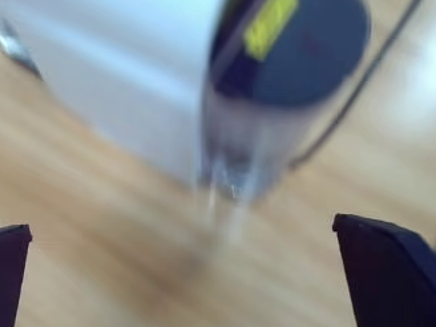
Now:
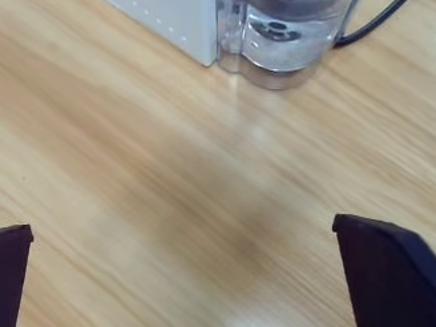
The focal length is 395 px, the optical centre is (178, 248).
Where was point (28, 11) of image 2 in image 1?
[42, 148]
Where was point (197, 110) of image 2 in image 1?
[185, 222]
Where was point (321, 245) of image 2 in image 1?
[292, 321]
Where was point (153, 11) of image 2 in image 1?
[147, 152]
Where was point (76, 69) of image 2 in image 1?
[86, 194]
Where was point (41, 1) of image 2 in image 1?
[53, 141]
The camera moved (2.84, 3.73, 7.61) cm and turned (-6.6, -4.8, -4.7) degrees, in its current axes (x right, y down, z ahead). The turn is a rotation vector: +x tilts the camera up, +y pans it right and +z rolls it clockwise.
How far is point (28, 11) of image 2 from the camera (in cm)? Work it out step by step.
Match in image 1: (42, 148)
Lens distortion: small
With the camera's turn undone = (42, 148) rotated by (6.6, 4.8, 4.7) degrees = (84, 91)
Parallax in y = 91 - 11 = 80 px
Pixels from centre = 91 - 248 = -157 px
Depth = (focal length × move down - pixels from centre × move ahead) / parallax = (395 × 3.73 - (-157) × 7.61) / 80 = (1473.35 - (-1194.77)) / 80 = 2668.12 / 80 = 33.4 cm
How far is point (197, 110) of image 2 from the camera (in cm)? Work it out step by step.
Match in image 1: (185, 222)
Lens distortion: small
With the camera's turn undone = (185, 222) rotated by (6.6, 4.8, 4.7) degrees = (223, 178)
Parallax in y = 178 - 110 = 68 px
Pixels from centre = 178 - 248 = -70 px
Depth = (focal length × move down - pixels from centre × move ahead) / parallax = (395 × 3.73 - (-70) × 7.61) / 68 = (1473.35 - (-532.7)) / 68 = 2006.05 / 68 = 29.5 cm
